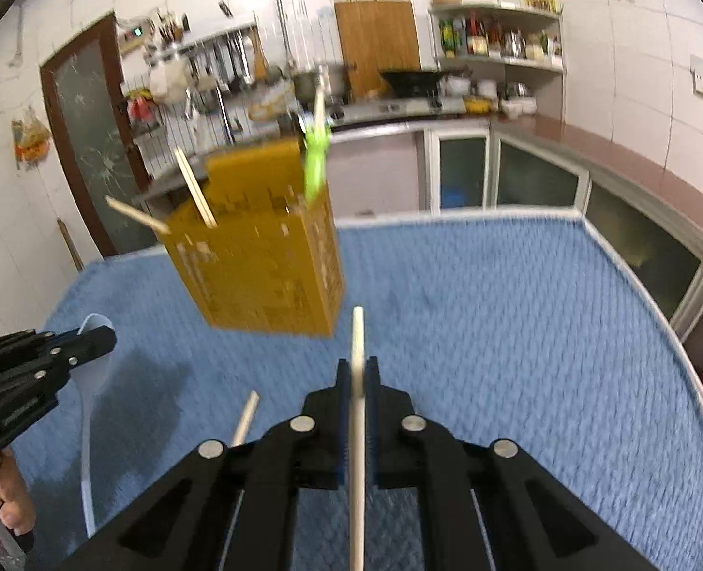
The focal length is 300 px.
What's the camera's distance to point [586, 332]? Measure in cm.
22.9 centimetres.
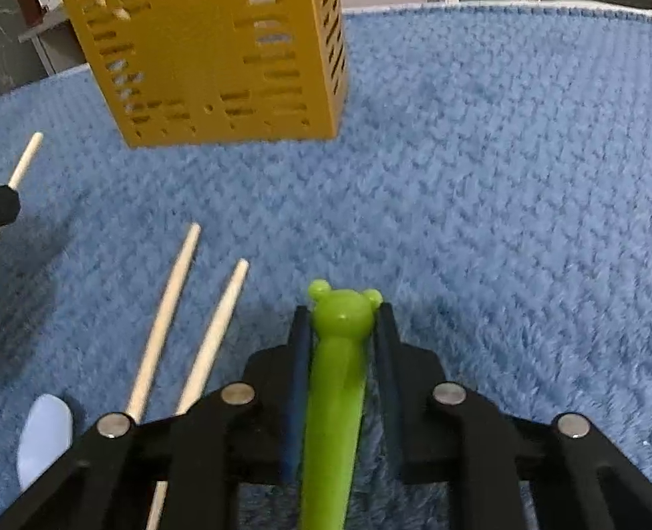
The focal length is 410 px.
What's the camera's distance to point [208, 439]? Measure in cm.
6.6 centimetres.
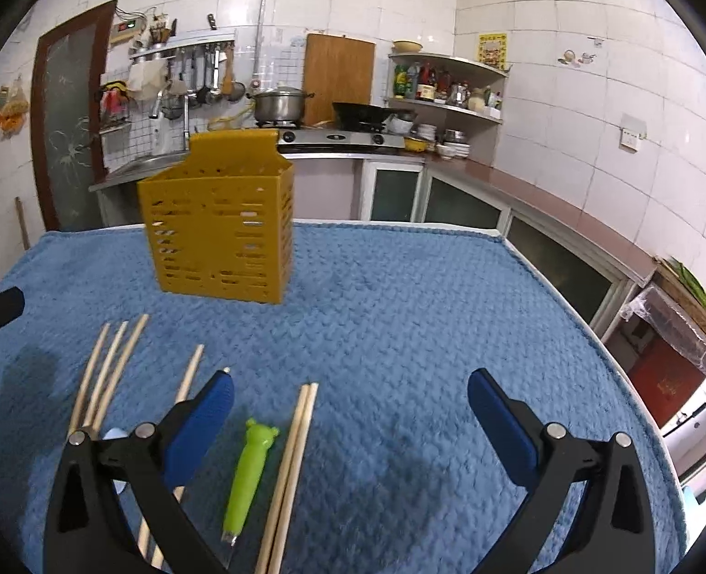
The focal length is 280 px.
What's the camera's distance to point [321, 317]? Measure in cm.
27.3 centimetres.
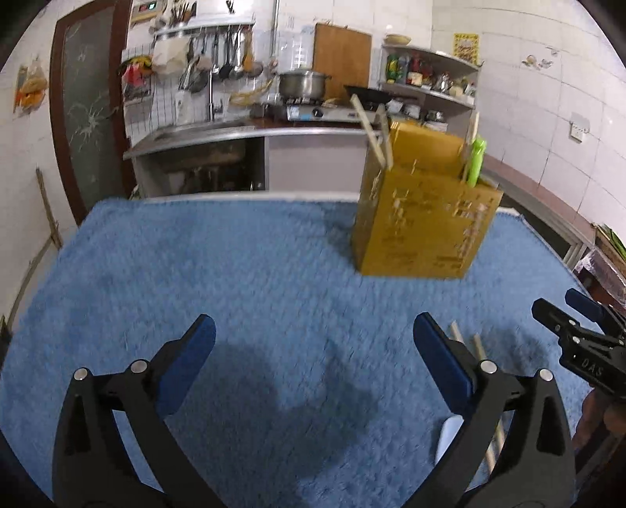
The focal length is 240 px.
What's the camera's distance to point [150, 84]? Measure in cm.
91.8 centimetres.
